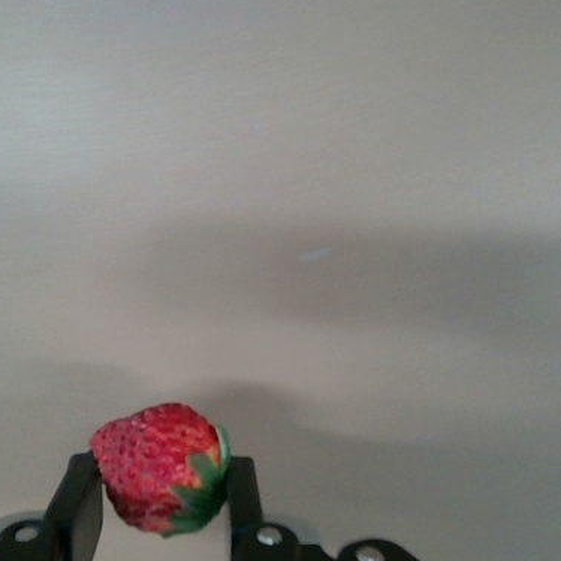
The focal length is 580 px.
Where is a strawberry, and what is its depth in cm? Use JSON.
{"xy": [162, 457], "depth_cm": 13.9}
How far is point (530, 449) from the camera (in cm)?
18.2
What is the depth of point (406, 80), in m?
0.168
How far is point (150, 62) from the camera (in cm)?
17.6
